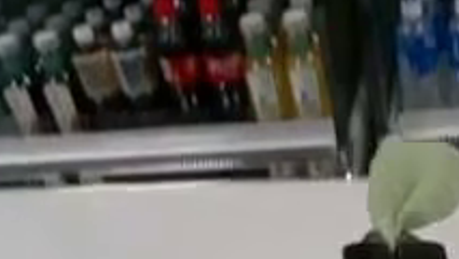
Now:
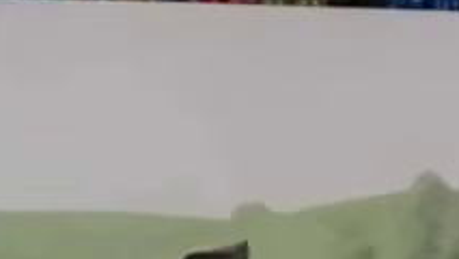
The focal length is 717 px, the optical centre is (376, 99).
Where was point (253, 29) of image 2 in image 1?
[159, 241]
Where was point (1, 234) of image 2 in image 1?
out of view
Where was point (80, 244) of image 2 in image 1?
out of view
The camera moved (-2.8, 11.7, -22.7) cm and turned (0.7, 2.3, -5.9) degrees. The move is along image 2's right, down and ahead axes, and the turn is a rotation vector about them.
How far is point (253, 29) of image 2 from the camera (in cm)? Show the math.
Same point in image 1: (159, 241)
Lens distortion: small
Corrected for the turn = (159, 241) rotated by (-0.7, -2.3, 5.9) degrees = (112, 227)
Parallax in y = 227 − 29 = 198 px
Pixels from centre = 227 − 99 = 128 px
Depth = (focal length × move down − pixels from centre × move ahead) ÷ parallax = (717 × 11.7 − 128 × (-22.7)) ÷ 198 = (8388.9 − (-2905.6)) ÷ 198 = 11294.5 ÷ 198 = 57.0 cm
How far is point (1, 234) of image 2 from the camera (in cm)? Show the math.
Same point in image 1: out of view, so can't triangulate
Depth by eye ≈ 35.8 cm
